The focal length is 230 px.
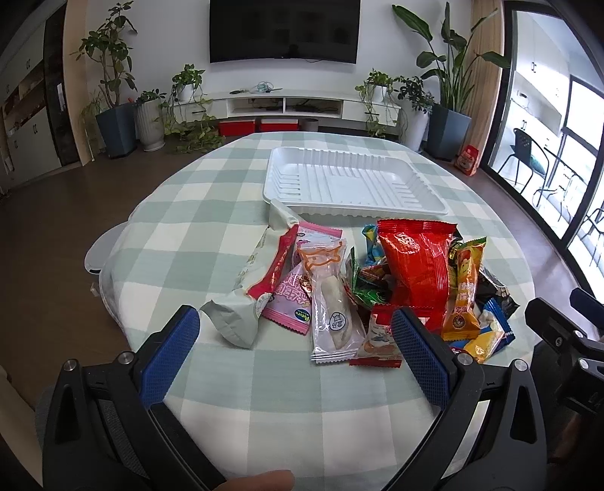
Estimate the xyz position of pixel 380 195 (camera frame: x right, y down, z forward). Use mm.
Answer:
(146, -79, 375)

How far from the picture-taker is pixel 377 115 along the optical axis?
69.49 inches

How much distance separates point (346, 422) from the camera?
0.442ft

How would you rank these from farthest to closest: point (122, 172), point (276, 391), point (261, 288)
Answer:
point (122, 172) > point (261, 288) > point (276, 391)

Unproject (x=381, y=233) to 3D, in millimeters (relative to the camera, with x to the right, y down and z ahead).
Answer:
(65, -6, 168)

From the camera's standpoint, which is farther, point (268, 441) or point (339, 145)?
point (339, 145)

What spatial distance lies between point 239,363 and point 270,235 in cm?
14.7

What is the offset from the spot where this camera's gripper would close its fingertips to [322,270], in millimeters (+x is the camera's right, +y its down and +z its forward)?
(24, -9, 76)

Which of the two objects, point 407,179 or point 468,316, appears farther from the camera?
point 407,179

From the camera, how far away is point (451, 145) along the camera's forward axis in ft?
6.027

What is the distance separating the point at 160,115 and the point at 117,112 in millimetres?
478

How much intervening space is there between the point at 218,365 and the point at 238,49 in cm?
238.8

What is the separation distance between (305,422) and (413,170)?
17.50 inches

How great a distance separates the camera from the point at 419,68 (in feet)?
5.396

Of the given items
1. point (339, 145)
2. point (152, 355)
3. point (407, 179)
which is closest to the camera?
point (152, 355)

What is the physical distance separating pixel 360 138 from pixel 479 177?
221.0 cm

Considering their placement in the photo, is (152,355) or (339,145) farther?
(339,145)

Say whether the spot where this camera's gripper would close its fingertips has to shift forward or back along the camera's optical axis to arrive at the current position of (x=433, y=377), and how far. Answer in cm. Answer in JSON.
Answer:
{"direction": "back", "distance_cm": 6.9}

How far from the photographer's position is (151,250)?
26.1 centimetres

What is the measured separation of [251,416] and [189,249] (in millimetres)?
201

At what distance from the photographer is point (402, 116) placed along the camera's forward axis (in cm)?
181.9

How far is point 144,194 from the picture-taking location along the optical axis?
1308 millimetres

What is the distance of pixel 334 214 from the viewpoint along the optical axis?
312 mm

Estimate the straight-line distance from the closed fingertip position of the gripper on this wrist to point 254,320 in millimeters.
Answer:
62

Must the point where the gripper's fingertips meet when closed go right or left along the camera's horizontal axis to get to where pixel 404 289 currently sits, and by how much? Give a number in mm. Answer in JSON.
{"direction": "right", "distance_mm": 82}

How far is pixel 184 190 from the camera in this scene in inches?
14.47

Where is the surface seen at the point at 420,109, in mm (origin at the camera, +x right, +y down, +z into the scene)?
(1147, -1211, 1663)
